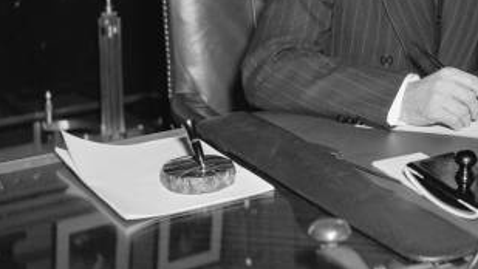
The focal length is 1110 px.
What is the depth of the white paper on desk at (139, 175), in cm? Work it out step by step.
Opposite edges: (74, 175), (262, 178)
Actual size across the view ≈ 24.4 cm
Size in pixels = sqrt((262 - 74)^2 + (178 - 175)^2) = 188 px
Depth = focal length * actual size / size in pixels = 1110 * 24.4 / 188 = 144.1 cm
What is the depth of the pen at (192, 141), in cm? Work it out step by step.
Opposite edges: (187, 118), (202, 170)
Actual size across the view ≈ 7.0 cm
Size in pixels = sqrt((202 - 187)^2 + (170 - 118)^2) = 54 px
Depth = focal length * actual size / size in pixels = 1110 * 7.0 / 54 = 143.9 cm
